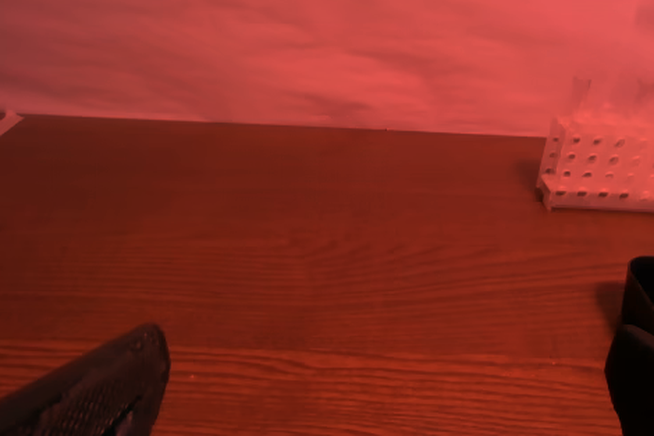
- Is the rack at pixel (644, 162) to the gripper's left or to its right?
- Right
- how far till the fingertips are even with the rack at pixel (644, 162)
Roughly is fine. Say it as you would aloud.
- Three hundred thirty-nine millimetres
